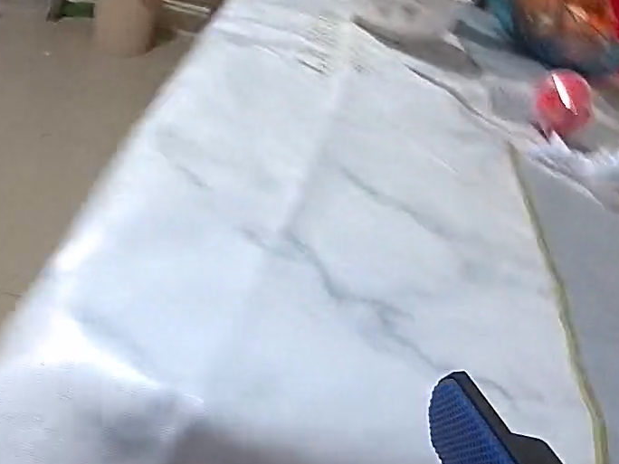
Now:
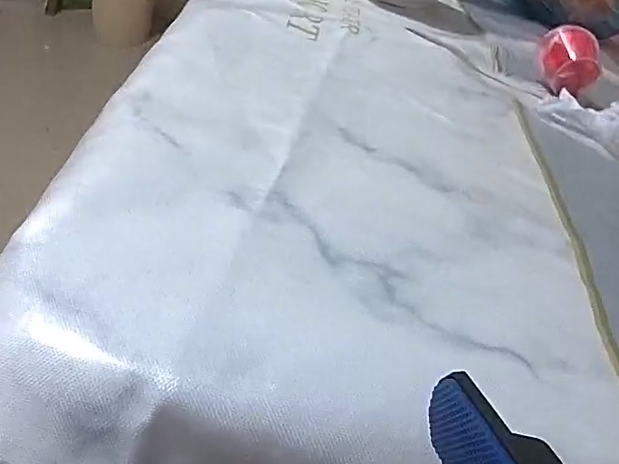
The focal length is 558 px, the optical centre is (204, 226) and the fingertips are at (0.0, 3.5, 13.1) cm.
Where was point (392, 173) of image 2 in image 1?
[393, 216]
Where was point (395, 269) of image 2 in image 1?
[392, 305]
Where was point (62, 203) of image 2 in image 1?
[95, 233]
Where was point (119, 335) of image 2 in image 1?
[152, 358]
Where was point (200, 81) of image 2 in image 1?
[219, 120]
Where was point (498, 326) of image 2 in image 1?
[483, 360]
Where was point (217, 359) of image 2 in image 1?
[238, 383]
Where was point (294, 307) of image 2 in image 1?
[304, 337]
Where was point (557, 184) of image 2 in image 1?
[544, 228]
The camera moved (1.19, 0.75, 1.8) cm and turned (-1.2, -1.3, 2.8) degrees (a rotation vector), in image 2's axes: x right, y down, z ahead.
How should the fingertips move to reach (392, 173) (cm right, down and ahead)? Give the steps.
Same point in image 1: (393, 216)
Lens distortion: small
With the camera's turn undone = (393, 216) rotated by (1.2, 1.3, -2.8) degrees = (406, 195)
Shift in y = 195 - 173 = 22 px
Pixels from centre = 195 - 226 = -31 px
Depth = (focal length * move down - pixels from centre * move ahead) / shift = (558 * 0.75 - (-31) * 1.8) / 22 = (418.5 - (-55.8)) / 22 = 474.3 / 22 = 21.6 cm
Right of the camera ≈ 7.5 cm
Down from the camera ≈ -2.1 cm
Offset = (right, down, depth) - fingertips = (7.5, -2.1, 21.6) - (0.0, 3.5, 13.1) = (7.5, -5.6, 8.5) cm
Between the fingers? no
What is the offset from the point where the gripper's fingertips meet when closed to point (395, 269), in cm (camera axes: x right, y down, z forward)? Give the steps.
Same point in image 1: (392, 305)
Lens distortion: too large to triangulate
Depth ≈ 17.1 cm
Right of the camera ≈ 6.1 cm
Down from the camera ≈ 1.4 cm
Offset = (right, down, depth) - fingertips = (6.1, 1.4, 17.1) - (0.0, 3.5, 13.1) = (6.1, -2.1, 4.0) cm
Between the fingers? no
